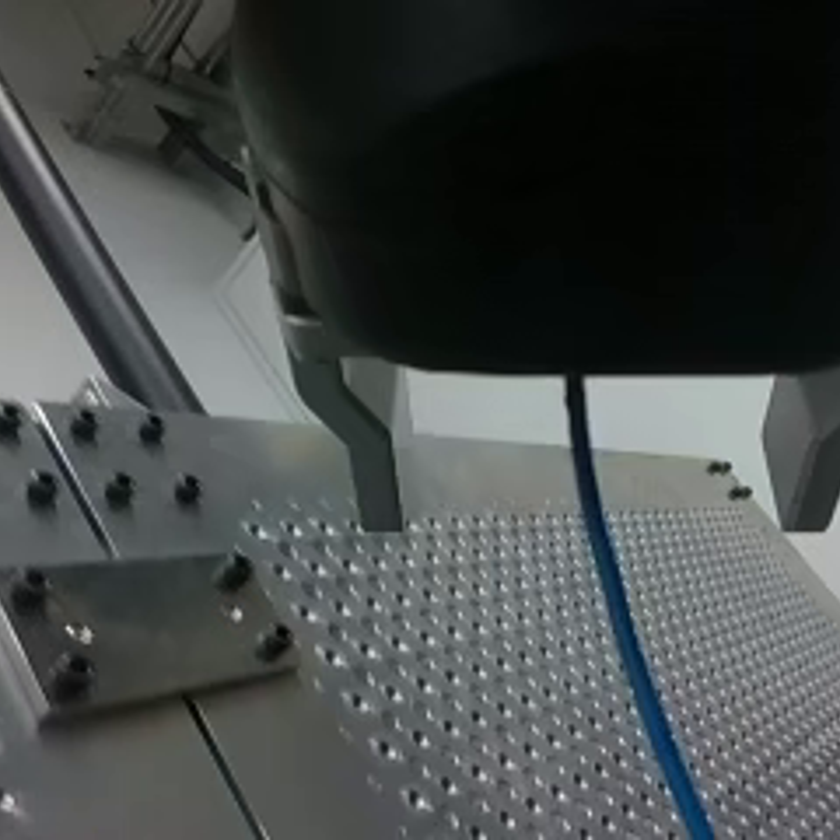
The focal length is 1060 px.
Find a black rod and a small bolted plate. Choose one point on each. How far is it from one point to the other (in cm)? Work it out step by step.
Black rod: pixel (120, 334), depth ≈ 49.9 cm
Small bolted plate: pixel (124, 635), depth ≈ 32.0 cm
Gap in the image plane ≈ 12.9 cm
Depth gap = 49.9 - 32.0 = 17.9 cm
Distance = sqrt(gap in the image plane^2 + depth gap^2) = sqrt(12.9^2 + 17.9^2) = 22.1 cm
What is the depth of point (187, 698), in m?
0.33
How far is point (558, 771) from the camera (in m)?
0.44
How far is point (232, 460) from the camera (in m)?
0.43
